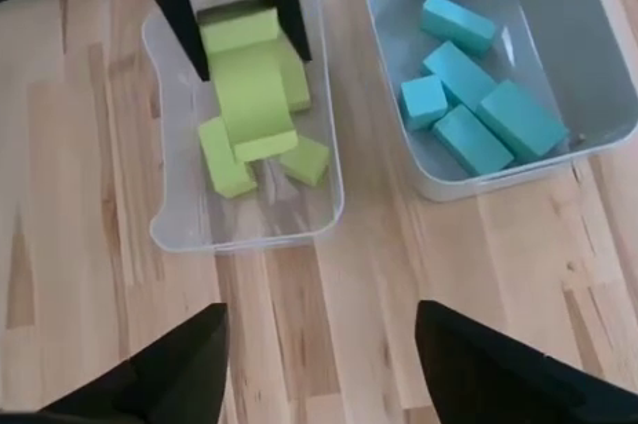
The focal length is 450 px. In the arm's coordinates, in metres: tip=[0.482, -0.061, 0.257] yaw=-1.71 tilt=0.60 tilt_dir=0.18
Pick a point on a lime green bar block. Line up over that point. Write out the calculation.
Lime green bar block: at (232, 178)
Spot straight below the gripper: (367, 333)
Gap right in the image ≈ -0.103 m
Gap up in the image ≈ 0.123 m
Image right, in the arm's axes = (cos(yaw), sin(yaw)) = (cos(-1.71), sin(-1.71)) = (-0.139, -0.990)
Image up, in the arm's axes = (-sin(yaw), cos(yaw)) = (0.990, -0.139)
Move = gap right * image right + gap up * image up = -0.103 * (-0.139, -0.990) + 0.123 * (0.990, -0.139) = (0.136, 0.085) m
New position = tip + move = (0.482, -0.061) + (0.136, 0.085) = (0.618, 0.024) m
Length of the move = sqrt(0.136^2 + 0.085^2) = 0.160 m
Lined up to begin with (within 0.02 m)? 0.160 >= 0.02, so no
